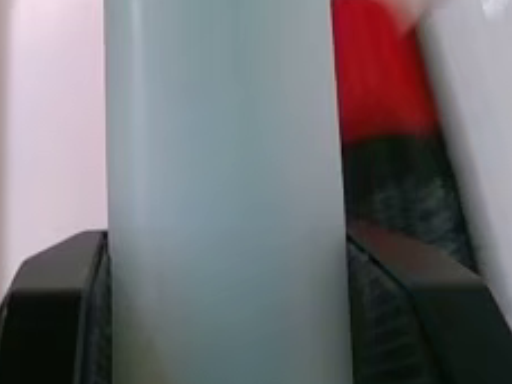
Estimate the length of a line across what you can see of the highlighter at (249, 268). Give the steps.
True size ≈ 2.3 cm
Edges: (113, 274), (346, 264)
Size in the image = √((346 - 113)² + (274 - 264)²) = 233 px
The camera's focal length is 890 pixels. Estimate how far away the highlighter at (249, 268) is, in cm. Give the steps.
Depth = focal length × true size / size in the image = 890 × 2.3 / 233 = 8.8 cm
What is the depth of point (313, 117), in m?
0.094
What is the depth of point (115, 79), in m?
0.097
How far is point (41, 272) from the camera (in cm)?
8.3
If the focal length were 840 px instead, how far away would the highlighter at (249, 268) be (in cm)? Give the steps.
Depth = focal length × true size / size in the image = 840 × 2.3 / 233 = 8.3 cm
